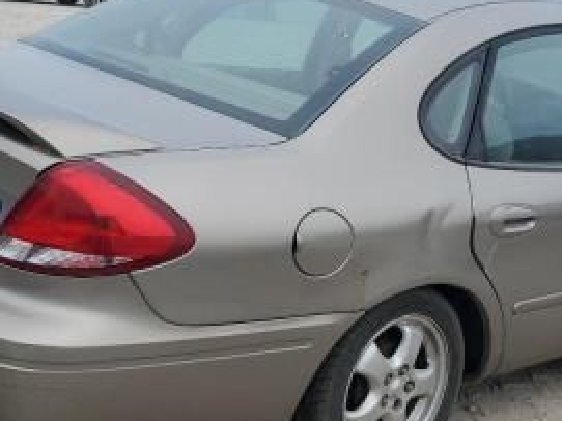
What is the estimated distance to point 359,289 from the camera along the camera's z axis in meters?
3.05

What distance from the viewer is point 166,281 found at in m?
2.72

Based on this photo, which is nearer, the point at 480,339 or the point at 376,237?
the point at 376,237

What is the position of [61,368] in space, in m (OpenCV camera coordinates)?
(-0.52, 0.37, 2.65)

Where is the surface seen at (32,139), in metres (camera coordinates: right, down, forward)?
(-0.61, -0.17, 2.77)

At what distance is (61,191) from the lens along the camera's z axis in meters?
2.68

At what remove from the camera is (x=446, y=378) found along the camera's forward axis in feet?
11.6

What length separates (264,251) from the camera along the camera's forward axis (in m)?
2.84

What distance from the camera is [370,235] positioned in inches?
120

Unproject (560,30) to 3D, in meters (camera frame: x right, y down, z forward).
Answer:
(0.98, -0.63, 3.87)

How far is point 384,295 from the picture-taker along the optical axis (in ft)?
10.2

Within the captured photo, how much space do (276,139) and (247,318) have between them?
50 cm

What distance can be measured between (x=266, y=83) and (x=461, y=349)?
1.04 m

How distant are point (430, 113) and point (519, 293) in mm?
702

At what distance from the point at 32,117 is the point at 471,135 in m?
1.37

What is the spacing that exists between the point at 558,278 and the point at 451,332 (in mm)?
516

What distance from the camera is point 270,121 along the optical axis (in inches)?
123

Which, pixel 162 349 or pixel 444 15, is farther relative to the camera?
pixel 444 15

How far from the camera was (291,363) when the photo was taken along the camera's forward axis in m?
3.00

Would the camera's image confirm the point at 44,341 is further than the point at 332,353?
No

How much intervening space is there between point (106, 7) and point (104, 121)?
4.31 feet
